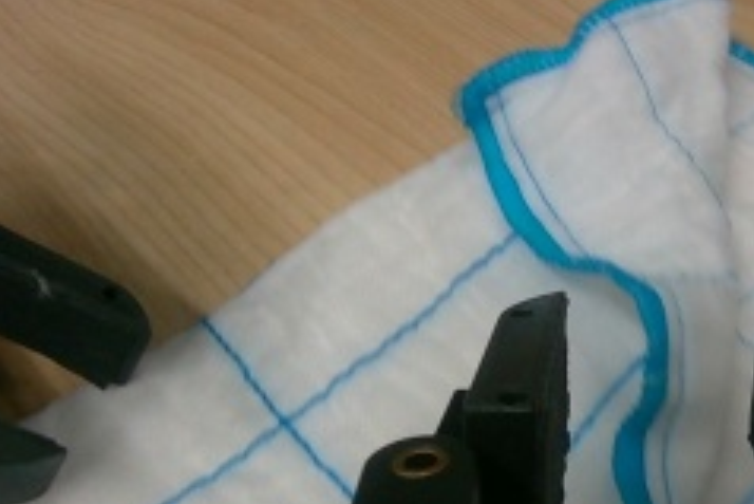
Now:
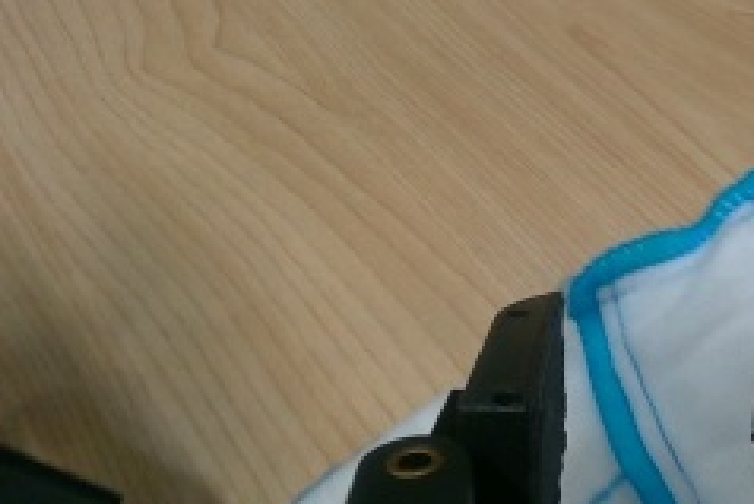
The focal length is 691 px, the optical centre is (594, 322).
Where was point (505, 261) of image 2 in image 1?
[416, 112]
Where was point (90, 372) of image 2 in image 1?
[61, 219]
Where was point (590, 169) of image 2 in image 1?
[488, 40]
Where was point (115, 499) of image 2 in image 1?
moved
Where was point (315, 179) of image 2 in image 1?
[246, 65]
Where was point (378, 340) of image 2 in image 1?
[310, 176]
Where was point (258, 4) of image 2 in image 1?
out of view
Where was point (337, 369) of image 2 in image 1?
[276, 199]
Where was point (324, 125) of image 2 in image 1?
[252, 25]
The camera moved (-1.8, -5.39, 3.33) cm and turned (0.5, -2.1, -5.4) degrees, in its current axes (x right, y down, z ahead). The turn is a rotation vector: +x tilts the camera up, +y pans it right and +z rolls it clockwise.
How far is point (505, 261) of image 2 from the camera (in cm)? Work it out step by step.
Match in image 1: (416, 112)
Lens distortion: small
Without the rotation = (416, 112) rotated by (-0.5, 2.1, 5.4) degrees = (463, 106)
Disparity in y = 106 - 261 = -155 px
Pixels from centre = 106 - 322 = -216 px
Depth = (focal length * move down - pixels from centre * move ahead) / disparity = (691 * (-5.39) - (-216) * 3.33) / (-155) = (-3724.49 - (-719.28)) / (-155) = -3005.21 / (-155) = 19.4 cm
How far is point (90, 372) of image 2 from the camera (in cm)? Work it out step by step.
Match in image 1: (61, 219)
Lens distortion: small
Without the rotation = (61, 219) rotated by (-0.5, 2.1, 5.4) degrees = (112, 181)
Disparity in y = 181 - 372 = -191 px
Pixels from centre = 181 - 322 = -141 px
Depth = (focal length * move down - pixels from centre * move ahead) / disparity = (691 * (-5.39) - (-141) * 3.33) / (-191) = (-3724.49 - (-469.53)) / (-191) = -3254.96 / (-191) = 17.0 cm
